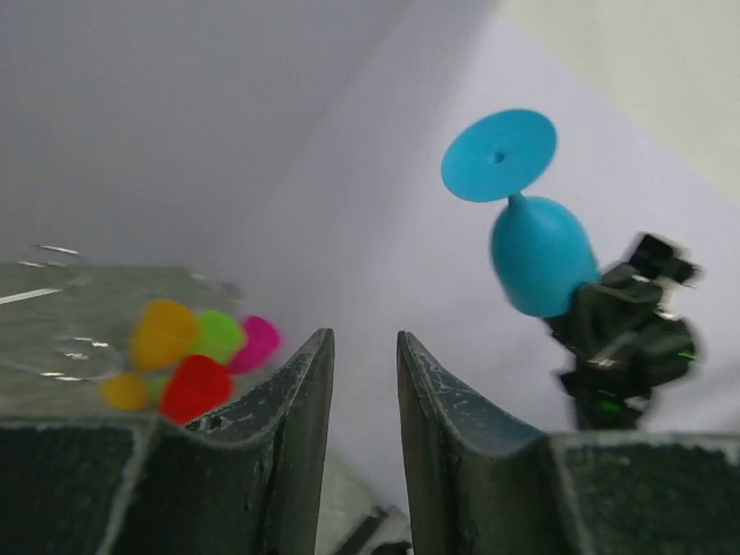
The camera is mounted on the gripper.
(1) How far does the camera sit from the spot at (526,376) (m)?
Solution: 0.864 m
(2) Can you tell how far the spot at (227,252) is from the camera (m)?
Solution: 1.138 m
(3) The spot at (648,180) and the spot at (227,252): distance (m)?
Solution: 0.926 m
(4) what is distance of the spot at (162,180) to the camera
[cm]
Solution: 83.2 cm
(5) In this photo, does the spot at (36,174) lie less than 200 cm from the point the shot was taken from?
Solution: Yes
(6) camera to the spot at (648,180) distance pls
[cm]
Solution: 79.7 cm
